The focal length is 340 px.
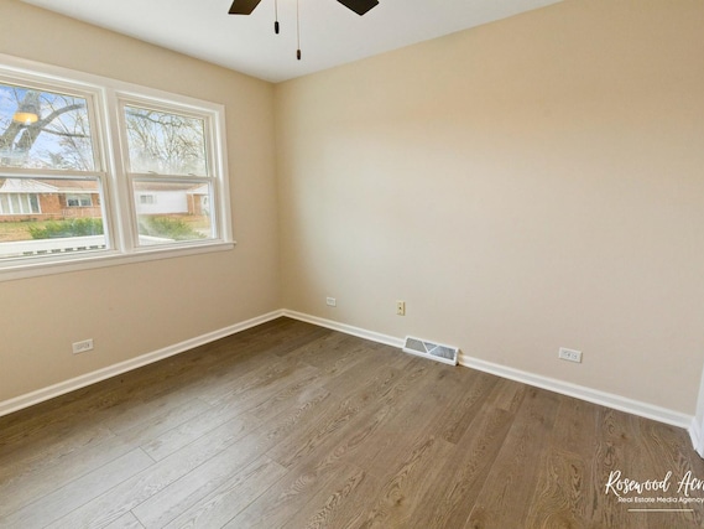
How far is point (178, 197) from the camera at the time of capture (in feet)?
10.3

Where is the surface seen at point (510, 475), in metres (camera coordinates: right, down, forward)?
(0.81, 1.08, 1.77)

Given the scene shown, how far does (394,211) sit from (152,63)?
7.64 feet

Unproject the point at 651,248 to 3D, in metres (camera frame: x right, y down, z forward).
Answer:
(1.82, -0.10, 2.12)

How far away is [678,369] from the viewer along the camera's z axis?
7.02ft

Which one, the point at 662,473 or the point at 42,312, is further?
the point at 42,312

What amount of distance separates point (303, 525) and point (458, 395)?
1.41 m

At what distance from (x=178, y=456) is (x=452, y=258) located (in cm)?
233

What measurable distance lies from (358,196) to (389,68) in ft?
3.66

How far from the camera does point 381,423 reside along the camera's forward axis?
218 centimetres

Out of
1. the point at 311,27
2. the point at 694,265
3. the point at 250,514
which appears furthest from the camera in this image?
the point at 311,27

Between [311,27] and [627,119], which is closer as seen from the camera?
[627,119]

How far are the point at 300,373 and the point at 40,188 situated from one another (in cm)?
227

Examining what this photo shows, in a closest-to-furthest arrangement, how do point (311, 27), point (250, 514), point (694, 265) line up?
point (250, 514)
point (694, 265)
point (311, 27)

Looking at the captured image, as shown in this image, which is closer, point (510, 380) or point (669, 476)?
point (669, 476)

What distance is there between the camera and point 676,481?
1729 mm

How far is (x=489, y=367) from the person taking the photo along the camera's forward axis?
2.80m

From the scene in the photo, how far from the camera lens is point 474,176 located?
2.66 metres

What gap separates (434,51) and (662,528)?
313 centimetres

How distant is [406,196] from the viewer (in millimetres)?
3018

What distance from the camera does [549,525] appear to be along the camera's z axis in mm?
1491

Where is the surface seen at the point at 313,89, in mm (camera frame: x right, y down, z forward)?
(-388, -1754, 3431)

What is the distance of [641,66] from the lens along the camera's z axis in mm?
2025
